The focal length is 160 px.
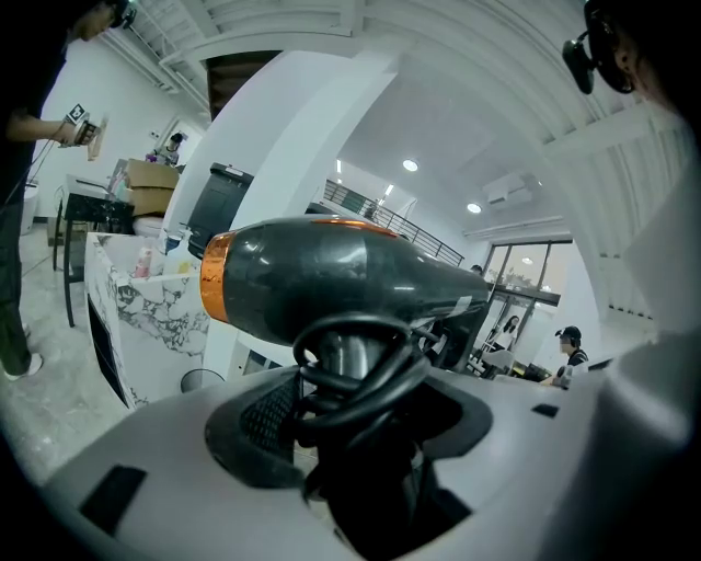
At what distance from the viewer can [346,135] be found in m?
0.78

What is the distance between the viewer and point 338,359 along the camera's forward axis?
0.09 metres

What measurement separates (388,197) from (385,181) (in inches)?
26.36

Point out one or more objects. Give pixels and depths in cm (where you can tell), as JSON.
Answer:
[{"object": "cord", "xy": [367, 389]}, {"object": "handle", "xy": [348, 354], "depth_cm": 8.7}]

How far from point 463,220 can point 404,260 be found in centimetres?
817.5

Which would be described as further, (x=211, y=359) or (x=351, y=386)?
(x=211, y=359)

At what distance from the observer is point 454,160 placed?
4.14 m

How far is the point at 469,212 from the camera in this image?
5.74 metres

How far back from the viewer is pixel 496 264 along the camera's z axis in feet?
18.83

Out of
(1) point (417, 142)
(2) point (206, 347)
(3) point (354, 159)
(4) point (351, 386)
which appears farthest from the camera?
(3) point (354, 159)

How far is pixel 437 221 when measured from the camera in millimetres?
6253

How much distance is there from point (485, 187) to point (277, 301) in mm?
7348

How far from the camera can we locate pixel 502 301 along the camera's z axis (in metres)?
5.09

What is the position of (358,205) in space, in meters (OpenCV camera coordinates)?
(0.307, -2.981, 6.078)

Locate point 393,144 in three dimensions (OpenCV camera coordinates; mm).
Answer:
(1387, -4467, 4348)

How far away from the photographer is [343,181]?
19.739 feet

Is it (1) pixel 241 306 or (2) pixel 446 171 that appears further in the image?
(2) pixel 446 171

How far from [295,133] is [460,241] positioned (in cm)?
774.4
